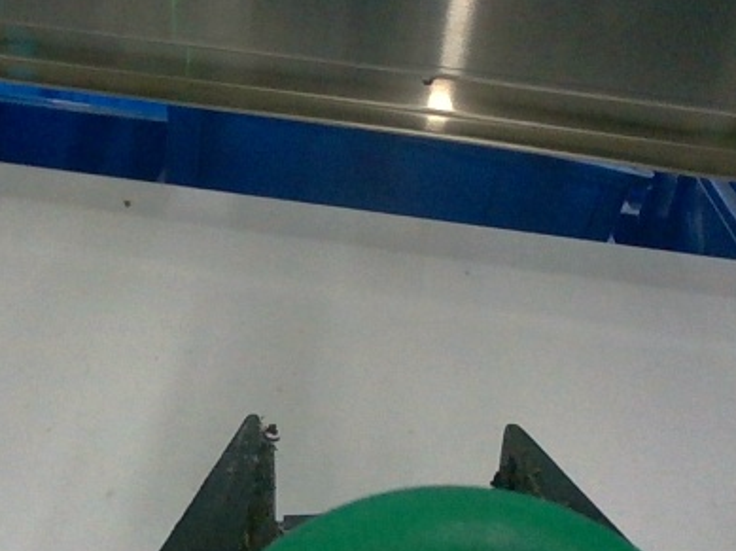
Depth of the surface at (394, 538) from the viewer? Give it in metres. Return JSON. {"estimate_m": 0.065}
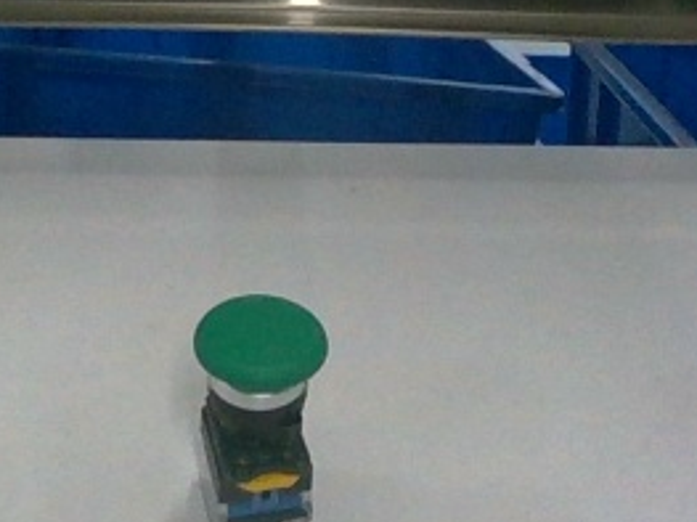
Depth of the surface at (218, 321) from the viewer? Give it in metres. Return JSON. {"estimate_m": 0.304}
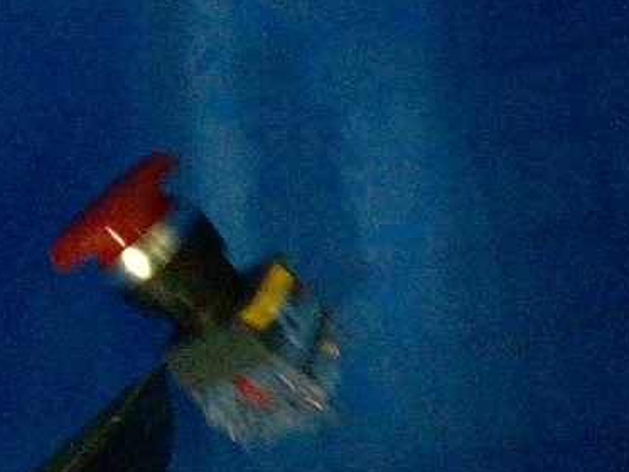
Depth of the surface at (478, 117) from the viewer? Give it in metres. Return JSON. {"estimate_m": 0.232}
